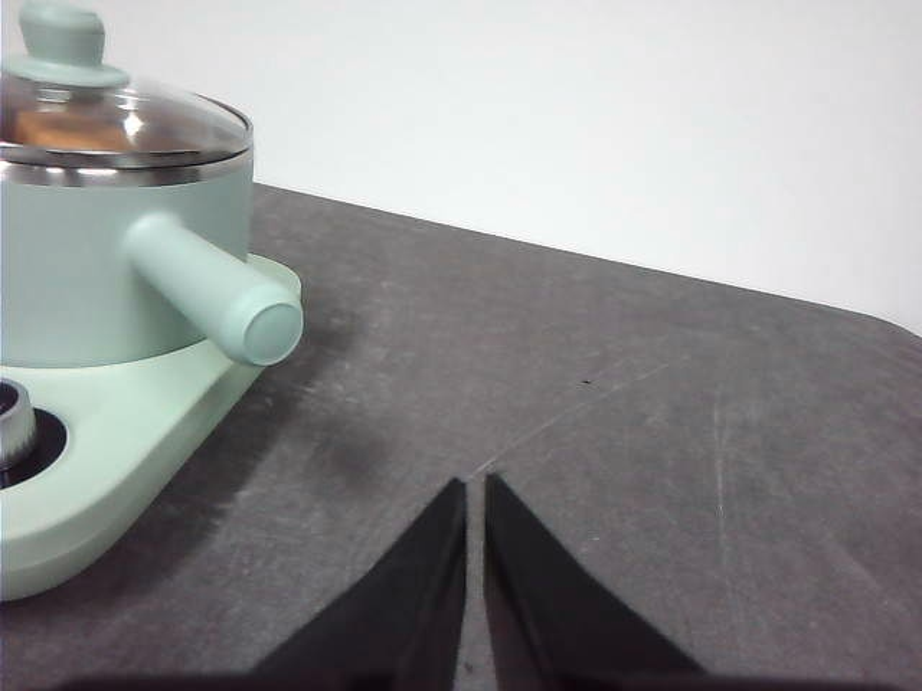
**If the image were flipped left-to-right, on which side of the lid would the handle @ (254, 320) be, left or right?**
Left.

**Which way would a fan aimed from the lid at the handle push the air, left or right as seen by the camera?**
Right.

